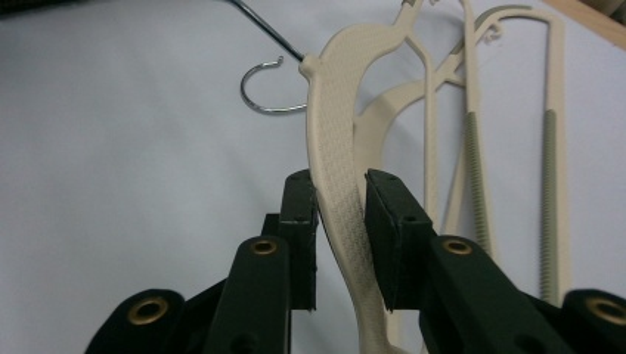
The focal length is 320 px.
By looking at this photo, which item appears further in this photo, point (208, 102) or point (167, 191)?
point (208, 102)

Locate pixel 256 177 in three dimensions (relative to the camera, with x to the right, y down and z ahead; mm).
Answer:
(-30, 1, 174)

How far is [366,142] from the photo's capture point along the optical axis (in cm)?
19.1

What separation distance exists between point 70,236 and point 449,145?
20.9 cm

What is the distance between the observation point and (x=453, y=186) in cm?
18.1

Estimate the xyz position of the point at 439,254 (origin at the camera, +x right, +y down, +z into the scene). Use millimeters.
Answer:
(26, 16, 66)

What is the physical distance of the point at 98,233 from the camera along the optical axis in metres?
0.150

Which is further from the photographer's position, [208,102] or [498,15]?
[498,15]

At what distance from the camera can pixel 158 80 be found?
20.8 centimetres

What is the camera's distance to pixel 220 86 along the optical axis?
8.24 inches

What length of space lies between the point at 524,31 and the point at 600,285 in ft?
0.726

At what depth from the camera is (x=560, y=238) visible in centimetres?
16.8

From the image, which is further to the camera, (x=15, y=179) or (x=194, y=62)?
(x=194, y=62)

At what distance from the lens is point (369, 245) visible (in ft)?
0.296

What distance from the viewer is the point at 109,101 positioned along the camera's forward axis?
194 mm

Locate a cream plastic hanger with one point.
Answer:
(340, 148)

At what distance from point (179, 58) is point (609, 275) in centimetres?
28.1
